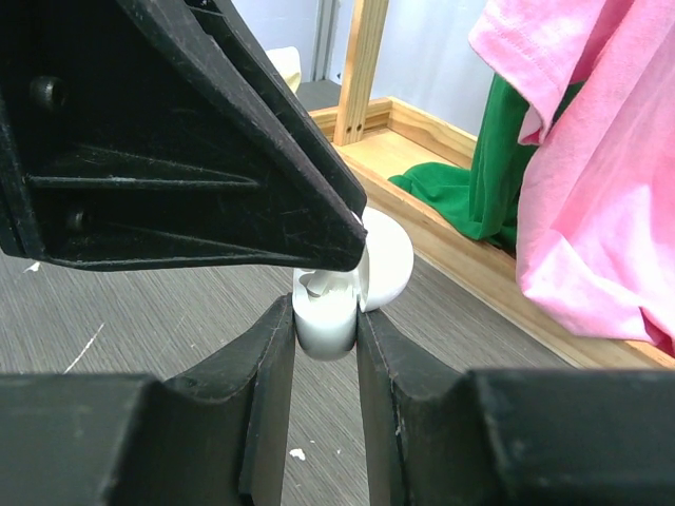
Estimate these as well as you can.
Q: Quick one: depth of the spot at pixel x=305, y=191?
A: 101 millimeters.
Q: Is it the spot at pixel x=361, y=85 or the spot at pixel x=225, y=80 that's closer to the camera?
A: The spot at pixel x=225, y=80.
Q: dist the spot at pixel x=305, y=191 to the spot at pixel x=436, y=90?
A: 694 millimeters.
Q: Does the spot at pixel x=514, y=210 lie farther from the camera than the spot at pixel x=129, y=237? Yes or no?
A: Yes.
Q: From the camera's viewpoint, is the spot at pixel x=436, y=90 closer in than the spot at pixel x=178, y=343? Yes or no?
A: No.
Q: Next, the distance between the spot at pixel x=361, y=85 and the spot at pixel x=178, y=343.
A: 422 millimeters.
